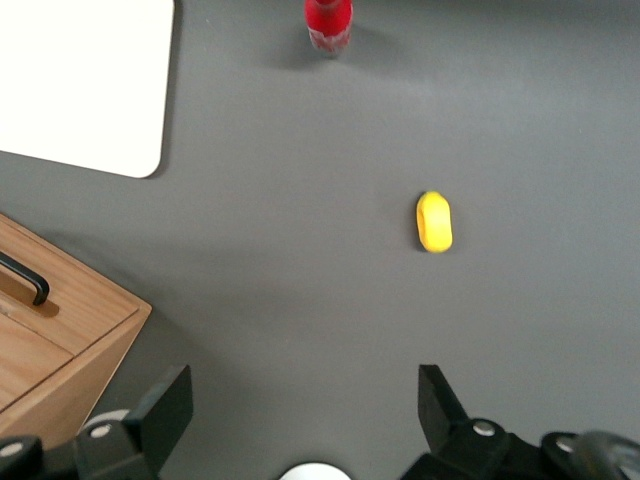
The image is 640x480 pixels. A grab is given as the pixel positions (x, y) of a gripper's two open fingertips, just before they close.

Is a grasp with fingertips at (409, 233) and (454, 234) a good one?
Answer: Yes

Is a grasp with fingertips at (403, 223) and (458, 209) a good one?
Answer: Yes

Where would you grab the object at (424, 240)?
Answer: [[409, 223], [452, 217]]

